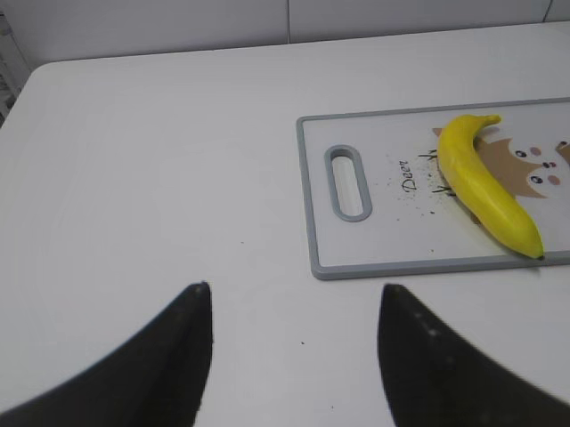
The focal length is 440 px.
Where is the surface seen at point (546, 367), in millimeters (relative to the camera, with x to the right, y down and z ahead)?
(199, 129, 339)

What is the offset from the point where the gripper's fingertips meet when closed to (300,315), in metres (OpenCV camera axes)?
(0.009, 0.066, 0.254)

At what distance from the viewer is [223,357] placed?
13.94 inches

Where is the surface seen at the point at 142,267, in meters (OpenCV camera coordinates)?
(-0.137, 0.063, 0.415)

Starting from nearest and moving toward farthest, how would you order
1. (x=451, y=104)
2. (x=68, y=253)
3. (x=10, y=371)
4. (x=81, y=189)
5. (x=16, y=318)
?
1. (x=10, y=371)
2. (x=16, y=318)
3. (x=68, y=253)
4. (x=81, y=189)
5. (x=451, y=104)

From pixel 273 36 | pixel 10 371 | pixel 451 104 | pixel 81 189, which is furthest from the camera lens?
pixel 273 36

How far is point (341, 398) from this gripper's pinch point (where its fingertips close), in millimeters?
242

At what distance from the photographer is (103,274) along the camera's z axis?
0.411 m

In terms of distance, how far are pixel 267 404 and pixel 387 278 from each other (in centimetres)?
14.9

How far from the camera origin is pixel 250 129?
1.781 feet

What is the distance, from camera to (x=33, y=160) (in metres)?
0.521

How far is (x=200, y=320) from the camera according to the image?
0.105 m

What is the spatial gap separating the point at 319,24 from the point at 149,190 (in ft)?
1.225

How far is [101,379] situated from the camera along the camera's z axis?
7.4 cm

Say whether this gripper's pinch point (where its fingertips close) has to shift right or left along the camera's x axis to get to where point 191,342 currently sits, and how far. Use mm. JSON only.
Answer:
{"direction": "left", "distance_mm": 24}

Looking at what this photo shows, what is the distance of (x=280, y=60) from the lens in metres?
0.644

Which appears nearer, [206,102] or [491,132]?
[491,132]

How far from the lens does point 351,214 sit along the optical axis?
1.450 ft

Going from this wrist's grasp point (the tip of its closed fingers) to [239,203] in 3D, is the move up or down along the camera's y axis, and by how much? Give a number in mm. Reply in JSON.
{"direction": "up", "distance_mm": 29}

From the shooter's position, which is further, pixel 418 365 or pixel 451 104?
pixel 451 104

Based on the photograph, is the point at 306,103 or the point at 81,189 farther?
the point at 306,103

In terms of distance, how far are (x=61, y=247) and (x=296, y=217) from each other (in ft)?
0.768

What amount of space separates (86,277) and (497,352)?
0.361m

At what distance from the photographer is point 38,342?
370 mm

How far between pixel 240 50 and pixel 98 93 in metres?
0.214

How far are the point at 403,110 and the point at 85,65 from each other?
0.467m

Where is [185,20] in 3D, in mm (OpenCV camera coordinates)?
(-149, -264, 642)
